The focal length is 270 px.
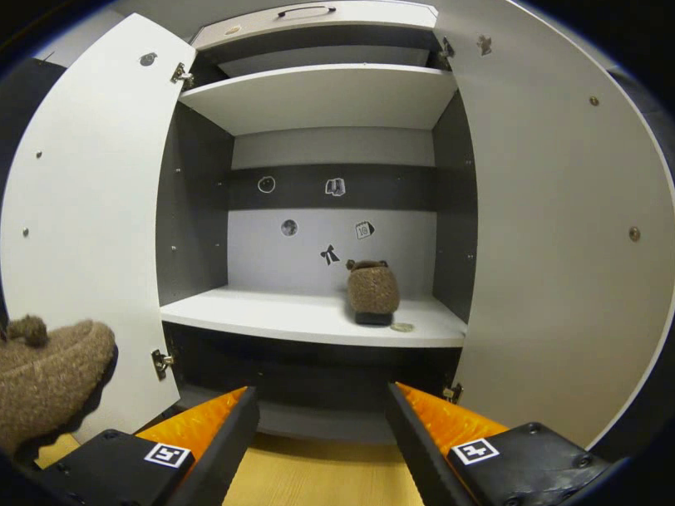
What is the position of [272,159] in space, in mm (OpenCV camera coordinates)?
(-155, -264, 602)

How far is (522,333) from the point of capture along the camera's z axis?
183 mm

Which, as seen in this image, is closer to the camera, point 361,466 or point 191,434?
point 191,434

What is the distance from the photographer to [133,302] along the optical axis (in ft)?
0.975

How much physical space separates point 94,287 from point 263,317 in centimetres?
25.6

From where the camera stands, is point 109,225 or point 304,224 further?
point 304,224

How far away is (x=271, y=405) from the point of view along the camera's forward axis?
0.386m

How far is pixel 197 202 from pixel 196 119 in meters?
0.211

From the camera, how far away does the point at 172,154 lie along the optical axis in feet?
1.249

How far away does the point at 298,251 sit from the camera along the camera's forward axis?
0.602 meters

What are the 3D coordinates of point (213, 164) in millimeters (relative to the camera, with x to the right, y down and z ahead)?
(-276, -236, 528)

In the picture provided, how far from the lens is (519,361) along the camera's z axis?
0.575 feet

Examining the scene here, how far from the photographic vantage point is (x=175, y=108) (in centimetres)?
36.0

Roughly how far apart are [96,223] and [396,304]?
0.433 m

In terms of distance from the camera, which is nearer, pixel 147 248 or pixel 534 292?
pixel 534 292

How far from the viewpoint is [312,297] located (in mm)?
519

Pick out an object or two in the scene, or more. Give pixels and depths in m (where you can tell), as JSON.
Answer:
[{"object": "wooden floor", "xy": [317, 498]}, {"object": "back panel", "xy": [326, 233], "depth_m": 0.593}, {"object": "held shoe", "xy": [39, 378]}]

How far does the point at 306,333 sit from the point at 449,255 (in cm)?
31.0
